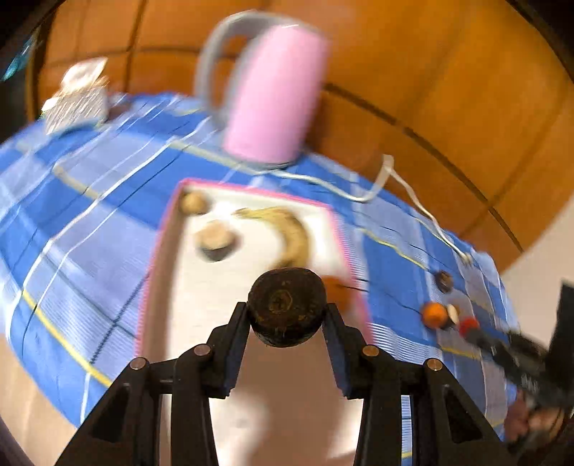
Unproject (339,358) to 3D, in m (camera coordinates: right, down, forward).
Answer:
(0.021, 0.043, 0.078)

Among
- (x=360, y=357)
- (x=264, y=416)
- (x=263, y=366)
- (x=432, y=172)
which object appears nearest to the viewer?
(x=360, y=357)

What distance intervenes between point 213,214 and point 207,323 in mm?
128

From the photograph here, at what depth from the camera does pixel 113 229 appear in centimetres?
18.5

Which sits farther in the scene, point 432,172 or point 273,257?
point 432,172

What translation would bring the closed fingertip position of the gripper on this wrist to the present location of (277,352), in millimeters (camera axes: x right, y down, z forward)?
(-6, 52, 42)

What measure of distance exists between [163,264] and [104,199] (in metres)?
0.14

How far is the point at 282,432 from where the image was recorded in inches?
5.05

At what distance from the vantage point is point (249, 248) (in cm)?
23.1

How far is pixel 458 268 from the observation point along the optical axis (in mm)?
425

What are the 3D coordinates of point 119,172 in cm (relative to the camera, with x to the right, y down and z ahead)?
(-23.9, -11.0, 23.7)

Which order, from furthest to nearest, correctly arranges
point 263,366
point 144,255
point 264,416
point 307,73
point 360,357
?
point 307,73
point 144,255
point 263,366
point 264,416
point 360,357

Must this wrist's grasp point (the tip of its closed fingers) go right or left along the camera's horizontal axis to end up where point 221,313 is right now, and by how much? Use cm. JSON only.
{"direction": "left", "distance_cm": 5.4}

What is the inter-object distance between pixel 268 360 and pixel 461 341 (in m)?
0.35

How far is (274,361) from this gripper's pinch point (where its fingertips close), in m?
0.07

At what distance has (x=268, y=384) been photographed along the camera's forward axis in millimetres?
152

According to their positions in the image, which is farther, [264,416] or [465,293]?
[465,293]

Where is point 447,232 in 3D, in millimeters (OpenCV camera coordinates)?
(478, -49, 523)

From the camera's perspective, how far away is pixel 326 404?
154 mm

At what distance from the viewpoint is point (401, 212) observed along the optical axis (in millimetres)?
439

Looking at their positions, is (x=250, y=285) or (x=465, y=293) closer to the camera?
(x=250, y=285)

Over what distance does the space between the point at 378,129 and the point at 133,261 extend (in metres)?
0.51

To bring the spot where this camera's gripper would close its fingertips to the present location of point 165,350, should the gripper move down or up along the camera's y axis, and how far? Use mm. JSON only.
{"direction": "down", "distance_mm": 43}

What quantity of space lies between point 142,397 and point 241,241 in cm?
19.5

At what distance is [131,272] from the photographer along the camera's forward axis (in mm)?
168

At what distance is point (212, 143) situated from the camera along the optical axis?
0.34 m

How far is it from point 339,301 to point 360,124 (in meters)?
0.41
